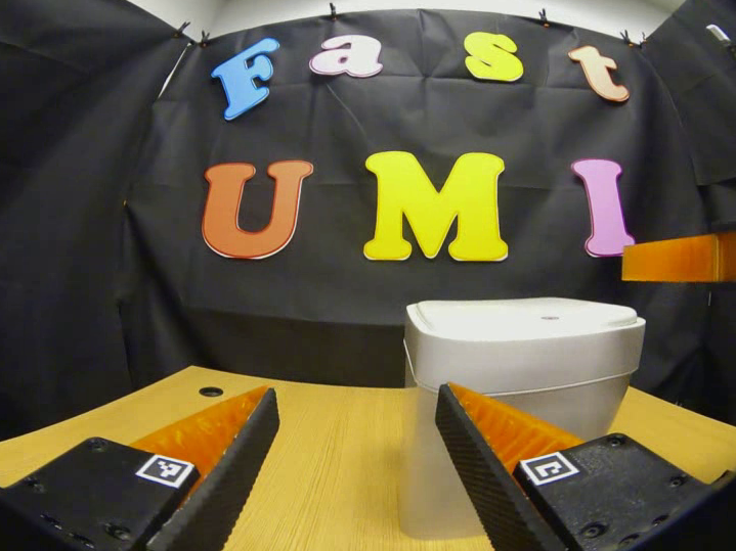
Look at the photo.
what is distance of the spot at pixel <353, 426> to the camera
49.9 centimeters.

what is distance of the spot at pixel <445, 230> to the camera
70.7 centimeters.

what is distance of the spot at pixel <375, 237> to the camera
71.8 centimeters.

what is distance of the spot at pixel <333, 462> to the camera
38.5 centimeters.

